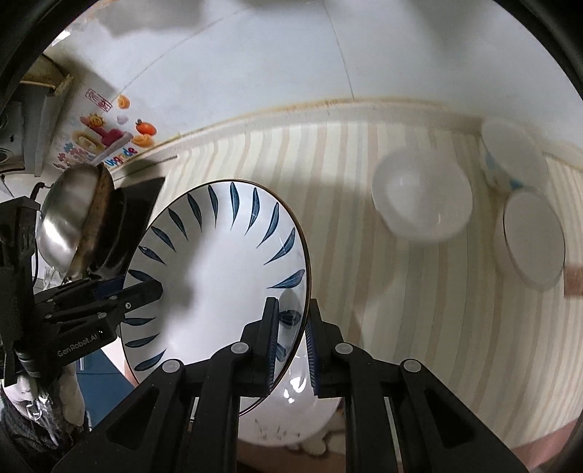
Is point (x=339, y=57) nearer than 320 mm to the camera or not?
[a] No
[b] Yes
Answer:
[b] Yes
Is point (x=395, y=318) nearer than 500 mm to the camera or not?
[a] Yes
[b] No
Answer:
[a] Yes
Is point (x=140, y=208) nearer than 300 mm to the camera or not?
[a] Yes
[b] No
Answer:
[b] No
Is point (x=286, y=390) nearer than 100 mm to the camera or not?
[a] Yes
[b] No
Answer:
[b] No
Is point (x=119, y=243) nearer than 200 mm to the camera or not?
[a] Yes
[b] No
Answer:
[b] No
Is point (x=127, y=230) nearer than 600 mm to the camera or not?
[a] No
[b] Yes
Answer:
[b] Yes
